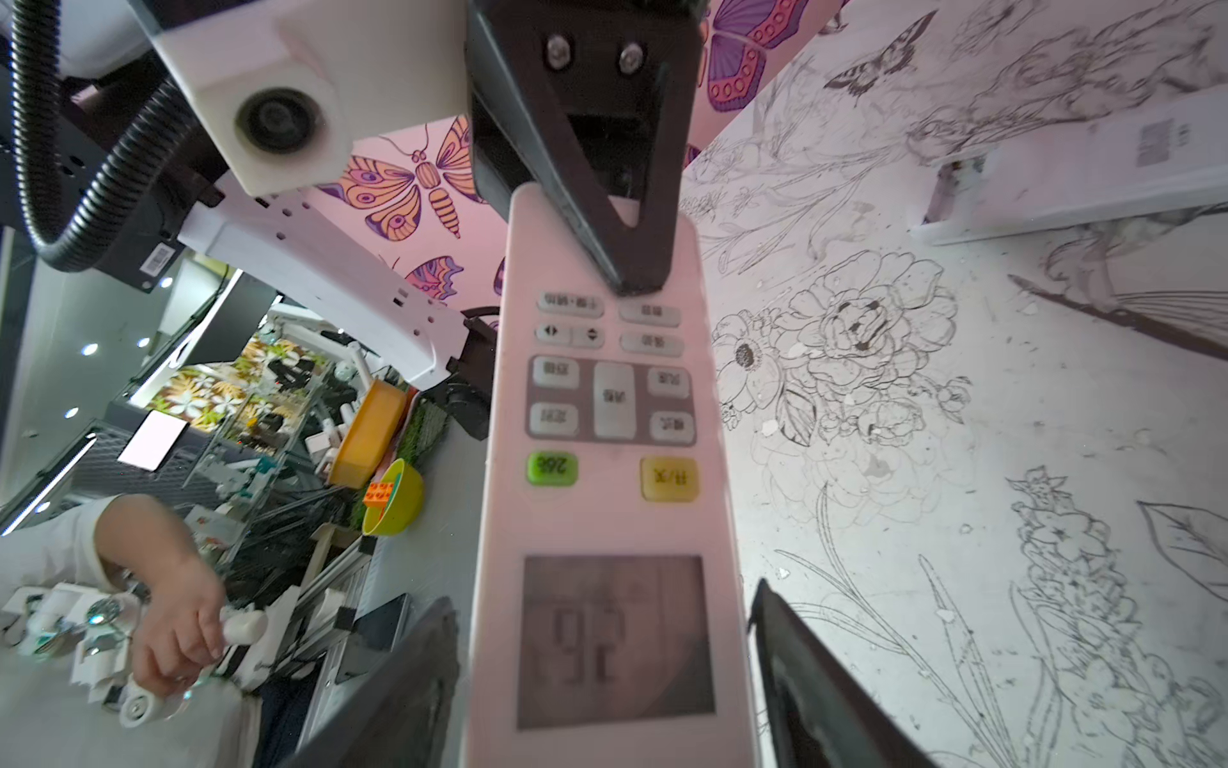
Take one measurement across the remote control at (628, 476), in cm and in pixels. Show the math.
True size ≈ 5.1 cm
Edge pixels: (486, 476), (727, 476)
Size in pixels = 727 - 486 = 241 px
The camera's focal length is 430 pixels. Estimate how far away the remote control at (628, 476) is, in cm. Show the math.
Distance = focal length × true size / size in pixels = 430 × 5.1 / 241 = 9.1 cm
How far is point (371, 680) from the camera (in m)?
0.070
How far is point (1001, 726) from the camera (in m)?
0.164
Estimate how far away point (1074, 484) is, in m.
0.179
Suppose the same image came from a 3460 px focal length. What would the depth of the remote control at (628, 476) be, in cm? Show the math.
Distance = focal length × true size / size in pixels = 3460 × 5.1 / 241 = 73.2 cm
